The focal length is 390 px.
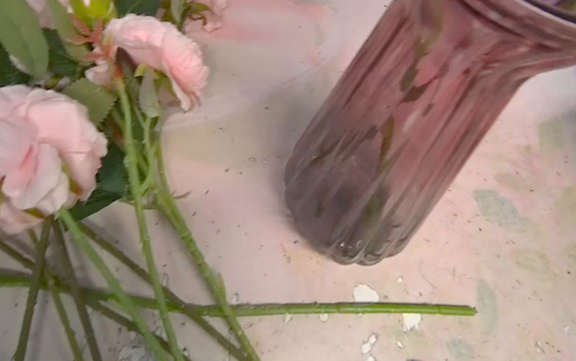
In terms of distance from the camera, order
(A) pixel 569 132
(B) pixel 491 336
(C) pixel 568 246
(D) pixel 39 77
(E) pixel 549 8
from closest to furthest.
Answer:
(E) pixel 549 8 → (D) pixel 39 77 → (B) pixel 491 336 → (C) pixel 568 246 → (A) pixel 569 132

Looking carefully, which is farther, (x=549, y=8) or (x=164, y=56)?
(x=164, y=56)

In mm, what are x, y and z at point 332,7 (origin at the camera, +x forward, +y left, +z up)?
(383, -46, 166)

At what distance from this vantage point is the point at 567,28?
10.5cm

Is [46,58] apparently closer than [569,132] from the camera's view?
Yes

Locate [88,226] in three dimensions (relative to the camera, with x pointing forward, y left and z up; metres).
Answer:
(0.264, 0.127, -0.026)

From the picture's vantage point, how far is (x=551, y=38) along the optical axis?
109 mm

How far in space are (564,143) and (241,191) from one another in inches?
12.75

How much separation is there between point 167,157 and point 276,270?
111mm

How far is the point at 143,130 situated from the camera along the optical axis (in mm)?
259

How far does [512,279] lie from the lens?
11.66 inches

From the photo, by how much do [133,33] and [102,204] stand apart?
3.95 inches

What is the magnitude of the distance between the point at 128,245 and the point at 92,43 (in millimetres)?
125

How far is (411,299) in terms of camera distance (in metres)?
0.277

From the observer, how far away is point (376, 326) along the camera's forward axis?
26.6 cm

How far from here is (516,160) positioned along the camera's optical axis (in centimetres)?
34.4

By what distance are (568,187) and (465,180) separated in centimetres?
11.1

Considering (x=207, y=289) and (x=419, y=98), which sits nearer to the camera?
(x=419, y=98)

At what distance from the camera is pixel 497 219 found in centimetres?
31.5

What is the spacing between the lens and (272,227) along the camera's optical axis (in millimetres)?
282

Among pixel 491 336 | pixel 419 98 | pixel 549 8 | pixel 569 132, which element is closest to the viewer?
pixel 549 8

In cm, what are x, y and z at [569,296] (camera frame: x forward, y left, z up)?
(29.8, -22.7, -8.6)

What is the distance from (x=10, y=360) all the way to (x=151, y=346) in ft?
0.239
